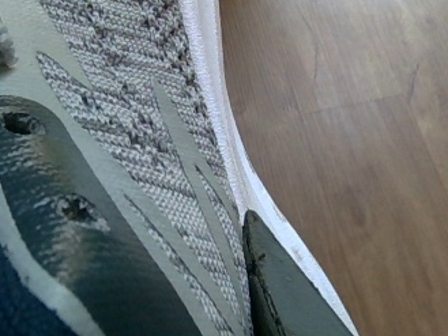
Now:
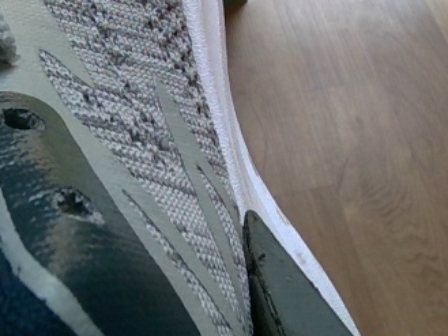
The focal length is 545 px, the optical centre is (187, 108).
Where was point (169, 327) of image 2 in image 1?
on the gripper
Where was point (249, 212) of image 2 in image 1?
on the gripper
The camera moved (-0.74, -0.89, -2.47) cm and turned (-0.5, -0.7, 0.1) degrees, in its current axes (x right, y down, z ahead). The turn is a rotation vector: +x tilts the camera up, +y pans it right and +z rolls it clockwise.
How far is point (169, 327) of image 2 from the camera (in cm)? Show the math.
In image 1: it moves with the camera, so can't triangulate
Depth ≈ 6.2 cm
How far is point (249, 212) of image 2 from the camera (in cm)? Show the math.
In image 1: it moves with the camera, so can't triangulate
Depth ≈ 9.4 cm
